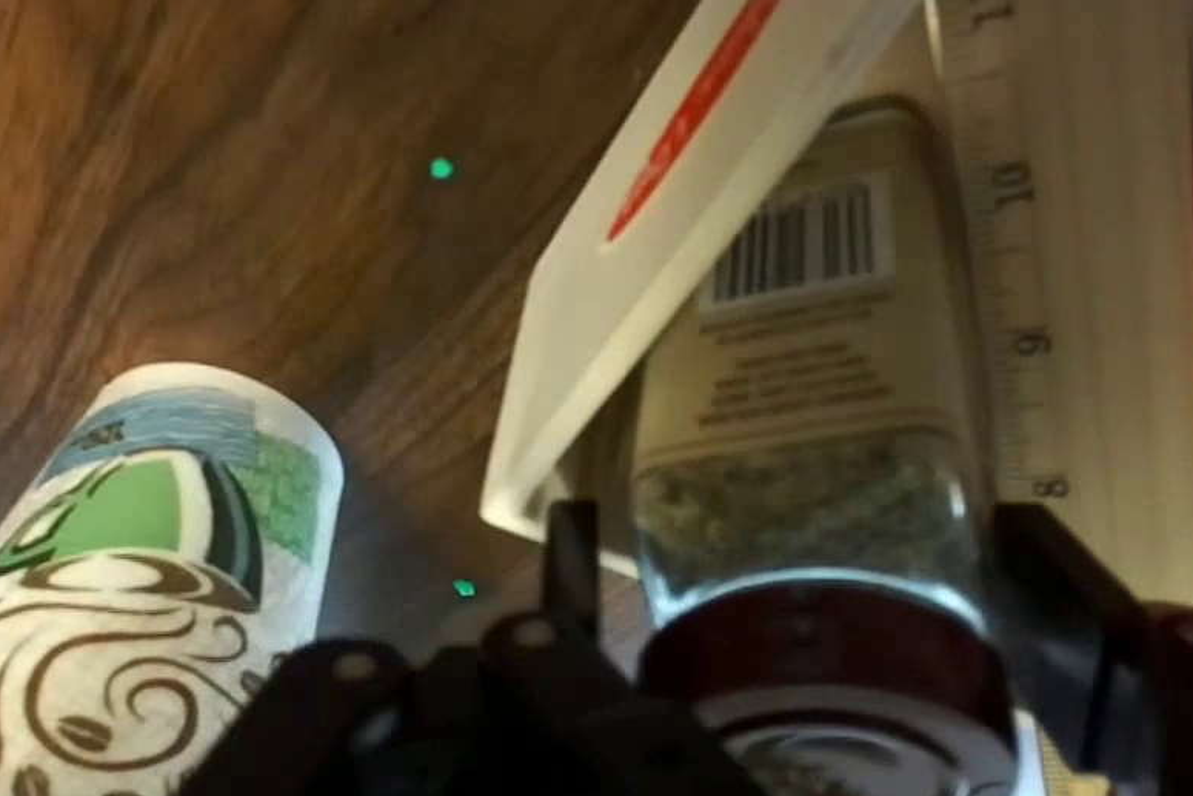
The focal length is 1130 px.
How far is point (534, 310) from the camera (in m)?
0.199
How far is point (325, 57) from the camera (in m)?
0.190
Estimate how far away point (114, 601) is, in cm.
20.6
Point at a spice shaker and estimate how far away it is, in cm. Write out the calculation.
Location: (804, 453)
Endpoints: (631, 487), (982, 452)
Size in pixels = sqrt((982 - 631)^2 + (487 - 452)^2) = 353 px
True size: about 4.3 cm
Distance = focal length * true size / size in pixels = 1130 * 4.3 / 353 = 13.8 cm
